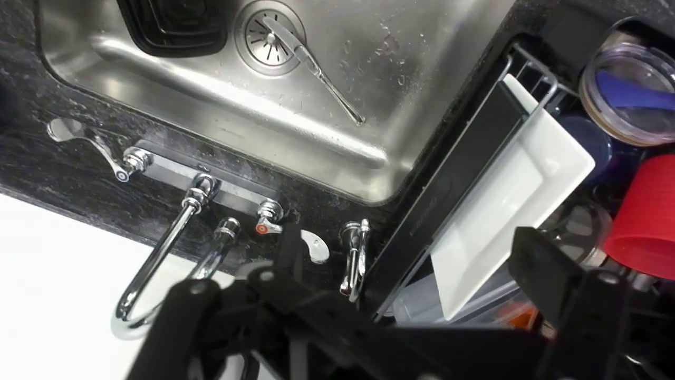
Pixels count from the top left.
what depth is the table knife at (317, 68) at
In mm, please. Maybe 622 millimeters.
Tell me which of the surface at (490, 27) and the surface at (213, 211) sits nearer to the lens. The surface at (490, 27).
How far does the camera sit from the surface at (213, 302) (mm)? That's 102 millimeters.
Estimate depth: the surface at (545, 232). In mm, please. 404 millimeters from the camera.
